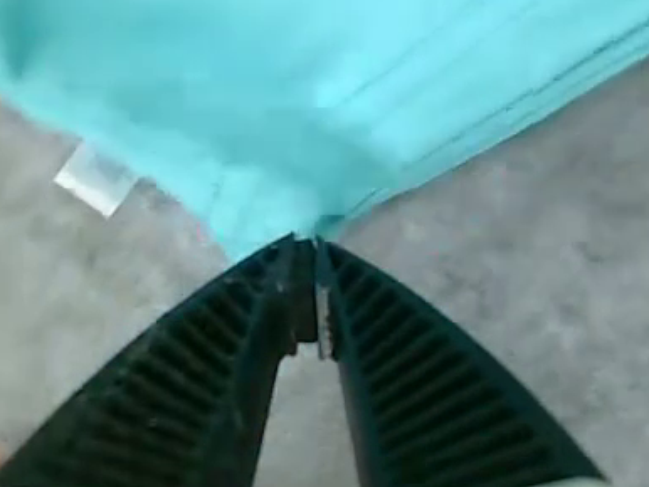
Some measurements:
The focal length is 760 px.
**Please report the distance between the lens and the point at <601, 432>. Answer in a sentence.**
It's roughly 21.9 cm from the lens.

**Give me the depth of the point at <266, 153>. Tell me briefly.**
17.5 cm from the camera.

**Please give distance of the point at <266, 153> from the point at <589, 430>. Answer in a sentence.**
My estimate is 12.2 cm.

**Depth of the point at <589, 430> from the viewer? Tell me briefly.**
Maybe 21.9 cm.

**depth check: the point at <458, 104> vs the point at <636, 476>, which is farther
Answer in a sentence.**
The more distant is the point at <636, 476>.

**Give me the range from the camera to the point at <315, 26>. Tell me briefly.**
Somewhere near 15.5 cm.

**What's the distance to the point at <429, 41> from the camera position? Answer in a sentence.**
I'd say 15.4 cm.

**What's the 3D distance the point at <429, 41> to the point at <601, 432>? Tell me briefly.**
Somewhere around 12.7 cm.

